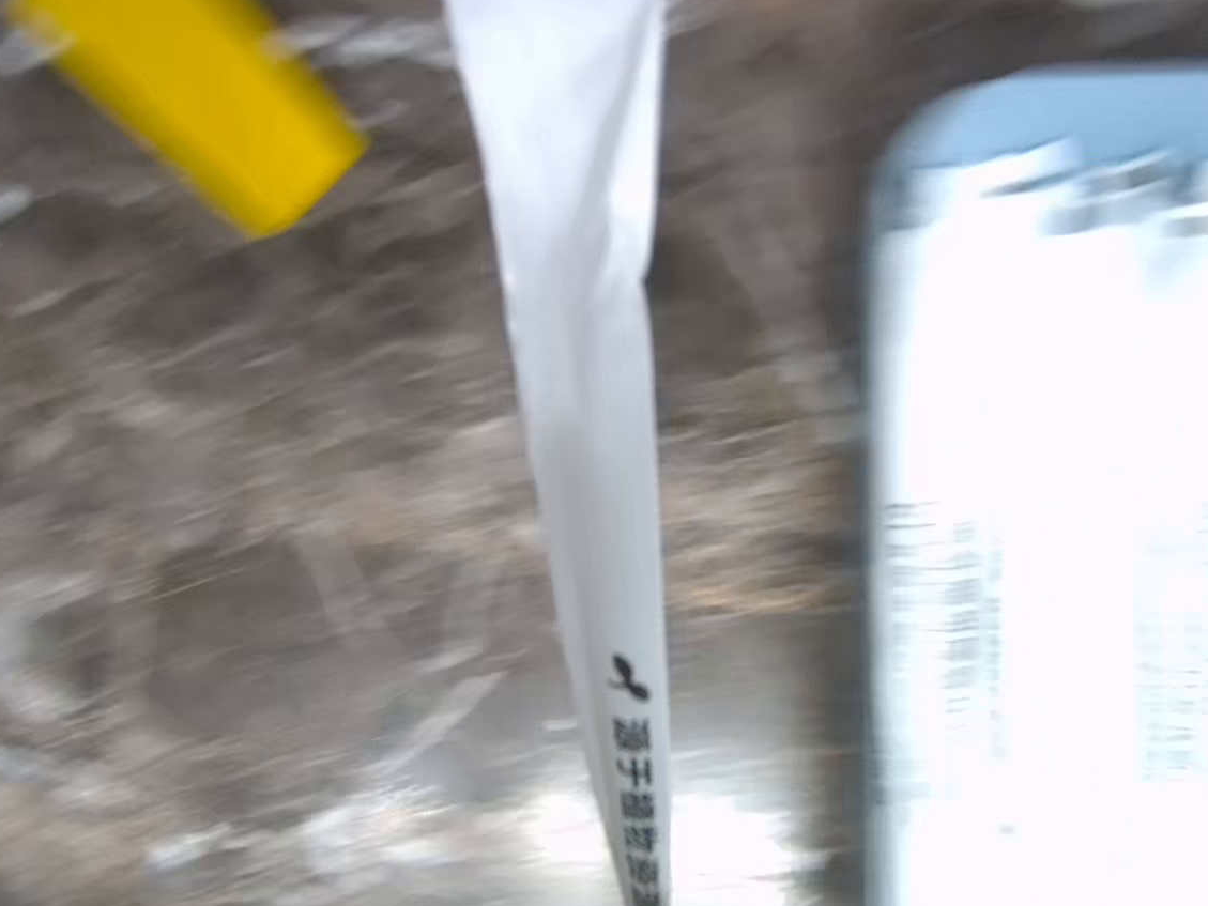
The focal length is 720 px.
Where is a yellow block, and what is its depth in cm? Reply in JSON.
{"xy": [182, 73], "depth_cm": 15.1}
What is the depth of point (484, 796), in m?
0.205
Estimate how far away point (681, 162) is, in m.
0.185
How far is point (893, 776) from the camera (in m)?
0.204
